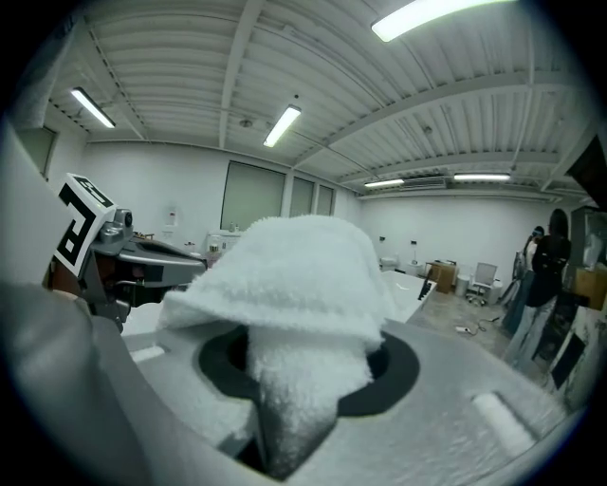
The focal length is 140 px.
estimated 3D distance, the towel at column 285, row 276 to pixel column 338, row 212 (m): 5.34
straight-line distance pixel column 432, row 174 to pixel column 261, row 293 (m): 4.67
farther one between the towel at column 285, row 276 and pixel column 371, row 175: pixel column 371, row 175
